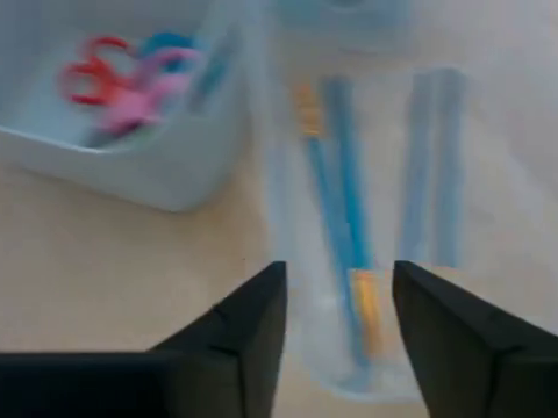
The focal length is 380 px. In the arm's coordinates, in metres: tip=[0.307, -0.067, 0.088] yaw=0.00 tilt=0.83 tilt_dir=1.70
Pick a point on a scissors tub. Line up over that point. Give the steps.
Scissors tub: pixel (0, 108)
Going straight down, the gripper lands at: (349, 326)
Offset right in the picture: about -0.237 m
Offset up in the picture: about 0.151 m
Picture right, in the arm's axes = (cos(yaw), sin(yaw)) = (cos(0.00), sin(0.00)) = (1.000, 0.000)
Picture up, in the arm's axes = (-sin(yaw), cos(yaw)) = (0.000, 1.000)
Move = offset right * picture right + offset up * picture up = -0.237 * (1.000, 0.000) + 0.151 * (0.000, 1.000) = (-0.237, 0.151) m
New position = tip + move = (0.307, -0.067) + (-0.237, 0.151) = (0.070, 0.084) m
Length of the move = sqrt((-0.237)^2 + 0.151^2) = 0.281 m
Lined up to begin with (within 0.02 m)? 0.281 >= 0.02, so no
